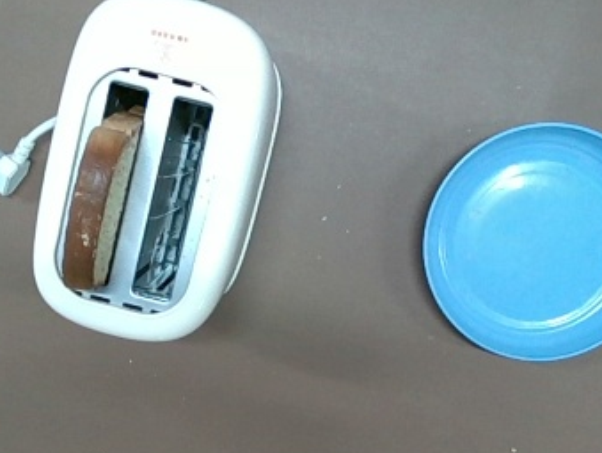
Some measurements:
Is the toaster @ (160, 169) at less than 80 cm from the camera? Return JSON. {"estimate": true}
In three-dimensional space, how far apart are the toaster @ (160, 169) and pixel (192, 356) (cm)? Round it. Return JSON. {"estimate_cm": 23}
Give me the range from the camera to pixel (137, 141). I need it in cm. Round it. Return JSON. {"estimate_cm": 43}
I'd like the distance from the camera to pixel (192, 356). I need it in cm. Round it. Return JSON. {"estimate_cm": 61}
I'd like to know the distance between pixel (9, 246) and pixel (599, 171). I need it in cm. Round it. Return JSON. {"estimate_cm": 51}
What's the distance from my viewpoint to pixel (388, 61) (cm)? Round it. Return JSON. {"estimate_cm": 59}
Find the depth of pixel (196, 347). I need it in cm. Round it. Return JSON. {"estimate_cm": 61}
Tell me how far into the scene pixel (9, 246) sits, measured from the camera. I need it in cm. Round it. Return JSON. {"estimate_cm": 59}
